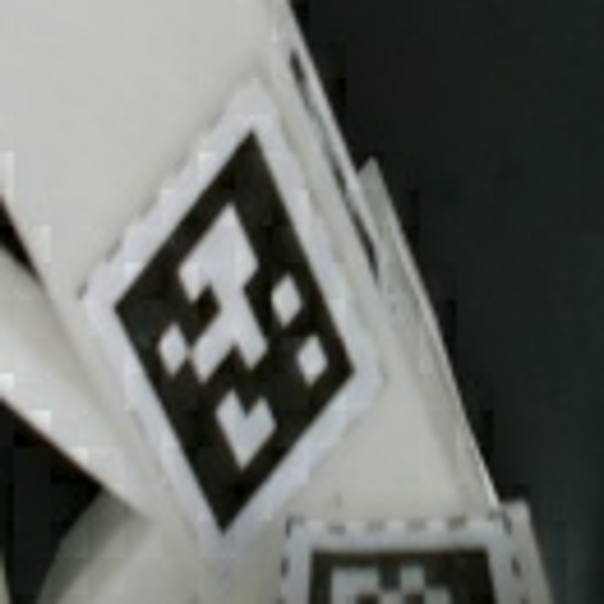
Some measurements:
Depth estimate for the spot at (246,232), please.
=> 82 millimeters.
Let me know the depth of the spot at (366,292).
=> Close to 82 millimeters.
If you measured from the camera, would the spot at (246,80) or the spot at (578,560) be closer?
=> The spot at (246,80) is closer to the camera.
Depth order question: does the spot at (214,440) come after the spot at (426,62) going away from the camera? (Y/N)
=> N.
the spot at (537,597) further than 100 millimeters from cam
(Y/N)
=> N.
